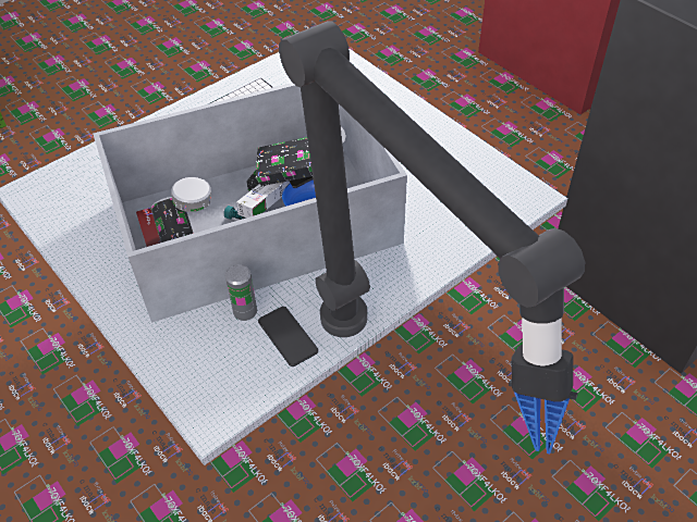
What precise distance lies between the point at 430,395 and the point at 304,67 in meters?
1.589

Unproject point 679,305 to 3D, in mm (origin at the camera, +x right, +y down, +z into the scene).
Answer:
(1028, 137, 2434)

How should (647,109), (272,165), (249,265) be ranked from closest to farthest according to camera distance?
(249,265), (272,165), (647,109)

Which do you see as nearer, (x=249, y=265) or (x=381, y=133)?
(x=381, y=133)

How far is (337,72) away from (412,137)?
165 mm

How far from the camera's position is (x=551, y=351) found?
3.551ft

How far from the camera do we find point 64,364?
2.663 meters

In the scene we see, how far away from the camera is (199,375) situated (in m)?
1.612

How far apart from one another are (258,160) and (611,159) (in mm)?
1105

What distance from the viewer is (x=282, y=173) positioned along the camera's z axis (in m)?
1.849

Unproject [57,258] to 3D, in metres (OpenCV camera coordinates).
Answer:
(-0.680, -0.006, 1.826)

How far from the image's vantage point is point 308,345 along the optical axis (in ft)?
5.398

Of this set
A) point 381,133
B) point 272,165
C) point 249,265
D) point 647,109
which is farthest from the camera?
point 647,109

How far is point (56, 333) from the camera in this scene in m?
2.749

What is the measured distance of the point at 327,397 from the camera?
2562mm

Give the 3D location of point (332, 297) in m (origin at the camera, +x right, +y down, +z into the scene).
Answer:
(-0.032, 0.073, 1.562)

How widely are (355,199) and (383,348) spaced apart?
111.2 centimetres

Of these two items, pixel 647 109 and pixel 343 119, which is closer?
pixel 343 119

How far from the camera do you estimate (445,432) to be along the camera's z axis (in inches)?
97.36

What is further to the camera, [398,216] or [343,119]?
[343,119]

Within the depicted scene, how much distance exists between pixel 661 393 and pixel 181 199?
1.722m

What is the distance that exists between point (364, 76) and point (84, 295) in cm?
91.2

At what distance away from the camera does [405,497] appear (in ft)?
7.665
